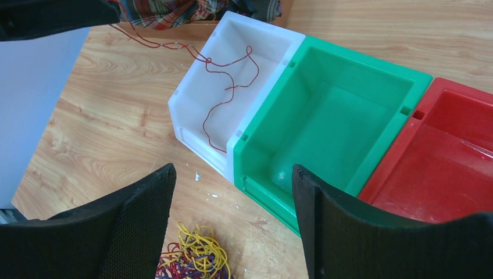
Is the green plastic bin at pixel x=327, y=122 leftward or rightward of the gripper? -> Right.
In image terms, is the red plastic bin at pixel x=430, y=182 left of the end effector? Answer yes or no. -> No.
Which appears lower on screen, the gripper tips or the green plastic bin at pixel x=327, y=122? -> The gripper tips.
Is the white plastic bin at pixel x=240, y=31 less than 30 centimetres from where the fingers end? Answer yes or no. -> Yes.
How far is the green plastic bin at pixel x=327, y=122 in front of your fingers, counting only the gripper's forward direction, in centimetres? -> 12.9 centimetres.
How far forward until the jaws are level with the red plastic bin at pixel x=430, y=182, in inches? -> 1.6 inches.
